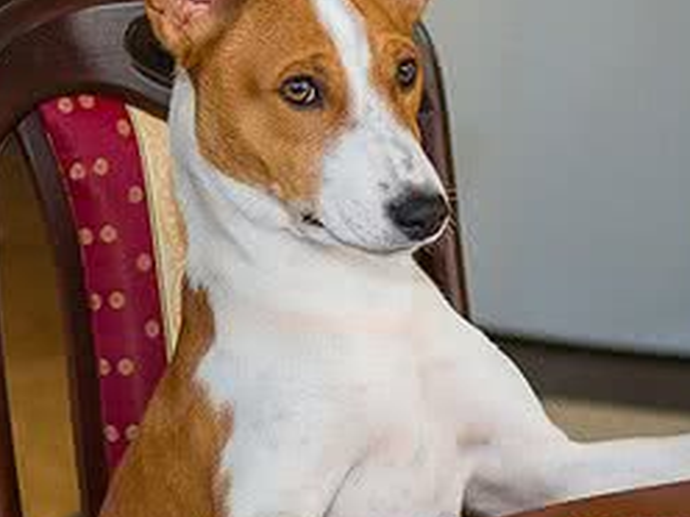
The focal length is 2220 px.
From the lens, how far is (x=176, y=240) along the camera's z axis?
69.8 inches

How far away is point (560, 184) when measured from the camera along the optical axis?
4.56 m

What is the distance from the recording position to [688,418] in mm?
4207

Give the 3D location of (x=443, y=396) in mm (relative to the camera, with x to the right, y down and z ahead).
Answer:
(71, 99, 1605)

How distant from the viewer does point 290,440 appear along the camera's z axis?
1499mm

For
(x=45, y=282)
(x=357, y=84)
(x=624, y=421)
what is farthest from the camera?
(x=45, y=282)

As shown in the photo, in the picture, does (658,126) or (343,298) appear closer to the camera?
(343,298)

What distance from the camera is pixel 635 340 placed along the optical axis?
4.61 metres

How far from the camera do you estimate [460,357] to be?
161cm

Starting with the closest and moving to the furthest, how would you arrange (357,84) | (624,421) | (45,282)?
(357,84) → (624,421) → (45,282)

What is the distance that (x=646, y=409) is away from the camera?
4.27 metres

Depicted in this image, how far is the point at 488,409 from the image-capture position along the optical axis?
1.62 metres

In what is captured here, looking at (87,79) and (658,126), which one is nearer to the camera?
(87,79)

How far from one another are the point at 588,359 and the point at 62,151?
298 cm

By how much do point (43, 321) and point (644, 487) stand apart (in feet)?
11.0

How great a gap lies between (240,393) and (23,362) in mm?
3011

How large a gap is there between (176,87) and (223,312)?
0.16m

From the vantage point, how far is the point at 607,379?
176 inches

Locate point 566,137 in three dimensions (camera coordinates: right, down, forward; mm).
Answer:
(451, -248, 4532)

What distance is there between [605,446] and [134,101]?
0.45 m

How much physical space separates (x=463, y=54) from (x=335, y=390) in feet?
10.1

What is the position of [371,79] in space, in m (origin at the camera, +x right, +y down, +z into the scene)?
(0.02, -0.12, 1.51)

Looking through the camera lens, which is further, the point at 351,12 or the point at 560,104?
the point at 560,104
